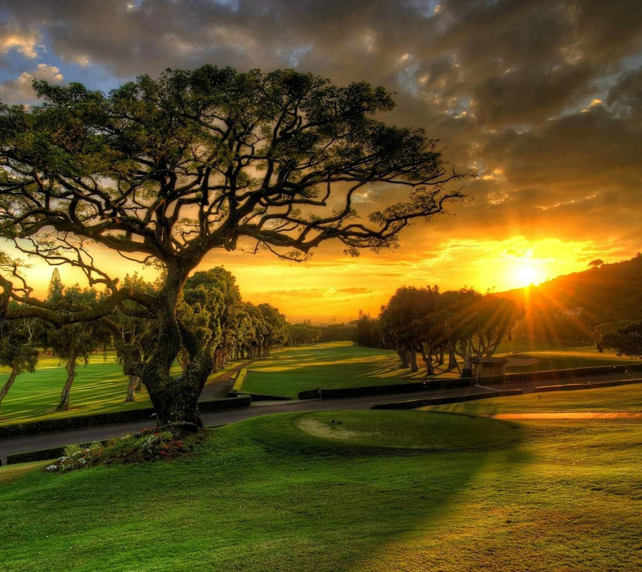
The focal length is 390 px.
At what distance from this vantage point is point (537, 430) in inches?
640

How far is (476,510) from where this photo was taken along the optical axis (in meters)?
6.88

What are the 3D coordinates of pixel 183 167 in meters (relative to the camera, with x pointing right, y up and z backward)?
(-6.02, 5.18, -17.00)

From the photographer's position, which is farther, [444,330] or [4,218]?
[444,330]

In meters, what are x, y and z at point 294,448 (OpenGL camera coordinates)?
(-1.00, -6.08, -14.58)

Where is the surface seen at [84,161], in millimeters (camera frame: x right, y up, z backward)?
(-7859, 4112, -12883)

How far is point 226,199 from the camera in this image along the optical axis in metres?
21.0

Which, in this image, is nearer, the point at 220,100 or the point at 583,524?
the point at 583,524

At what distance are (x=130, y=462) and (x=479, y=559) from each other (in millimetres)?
11516

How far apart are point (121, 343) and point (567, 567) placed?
17.3 meters

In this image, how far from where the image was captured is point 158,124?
1463 cm

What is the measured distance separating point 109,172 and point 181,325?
7.16 meters

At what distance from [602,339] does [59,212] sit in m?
51.4

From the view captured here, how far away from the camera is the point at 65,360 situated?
38.1m

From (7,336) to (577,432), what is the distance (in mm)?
38467

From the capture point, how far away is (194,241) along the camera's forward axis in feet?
58.9

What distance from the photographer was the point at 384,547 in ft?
18.6

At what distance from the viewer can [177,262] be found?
17.2m

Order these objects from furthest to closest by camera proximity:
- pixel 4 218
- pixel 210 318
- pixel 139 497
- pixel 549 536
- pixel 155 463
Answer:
pixel 210 318
pixel 4 218
pixel 155 463
pixel 139 497
pixel 549 536

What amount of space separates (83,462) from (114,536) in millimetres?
6965

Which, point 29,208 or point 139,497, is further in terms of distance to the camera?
point 29,208

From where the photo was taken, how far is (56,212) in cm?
1405

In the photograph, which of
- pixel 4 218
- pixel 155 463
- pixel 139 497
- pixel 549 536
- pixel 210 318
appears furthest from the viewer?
pixel 210 318
